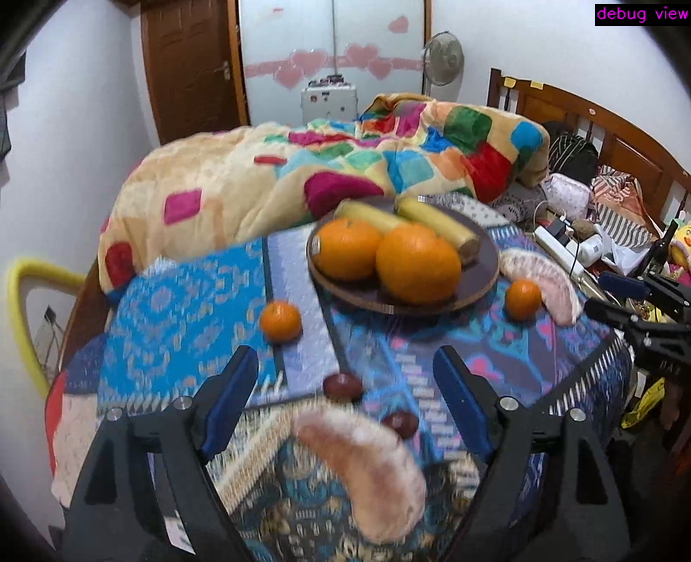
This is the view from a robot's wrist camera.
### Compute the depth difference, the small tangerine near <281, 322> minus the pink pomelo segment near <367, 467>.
The small tangerine near <281, 322> sits 7.7cm further back.

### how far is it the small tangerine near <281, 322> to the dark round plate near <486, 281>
It comes to 17.6cm.

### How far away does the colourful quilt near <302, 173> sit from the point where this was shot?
Its depth is about 46.0cm.

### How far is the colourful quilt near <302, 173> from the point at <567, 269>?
They're about 65.3cm apart.

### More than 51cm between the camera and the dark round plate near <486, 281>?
No

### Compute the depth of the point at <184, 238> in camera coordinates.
That's 44.1cm.

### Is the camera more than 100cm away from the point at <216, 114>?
Yes

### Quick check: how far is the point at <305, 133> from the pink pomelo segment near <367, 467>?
Just about 100.0cm.

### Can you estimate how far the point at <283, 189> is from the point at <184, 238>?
21.7cm or so.

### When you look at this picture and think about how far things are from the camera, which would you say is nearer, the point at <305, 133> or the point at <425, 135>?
That would be the point at <425, 135>.

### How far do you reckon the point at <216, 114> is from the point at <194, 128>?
They're about 25.0cm apart.

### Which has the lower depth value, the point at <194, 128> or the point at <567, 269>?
Going with the point at <567, 269>.

